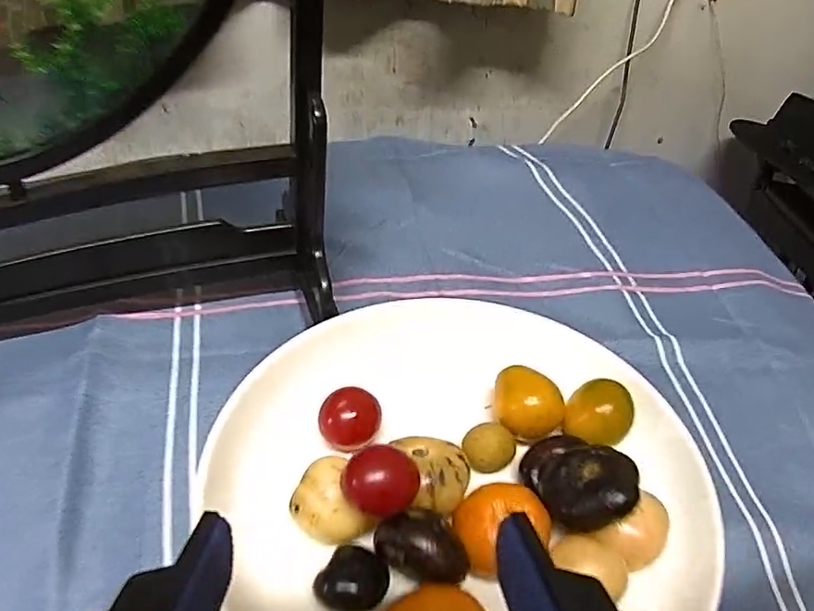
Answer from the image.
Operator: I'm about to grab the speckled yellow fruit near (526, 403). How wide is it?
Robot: 42 mm
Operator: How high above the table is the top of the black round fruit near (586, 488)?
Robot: 48 mm
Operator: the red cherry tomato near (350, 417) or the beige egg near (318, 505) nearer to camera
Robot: the beige egg
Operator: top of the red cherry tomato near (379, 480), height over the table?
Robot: 57 mm
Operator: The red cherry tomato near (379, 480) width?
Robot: 29 mm
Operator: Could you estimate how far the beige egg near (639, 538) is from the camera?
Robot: 234 mm
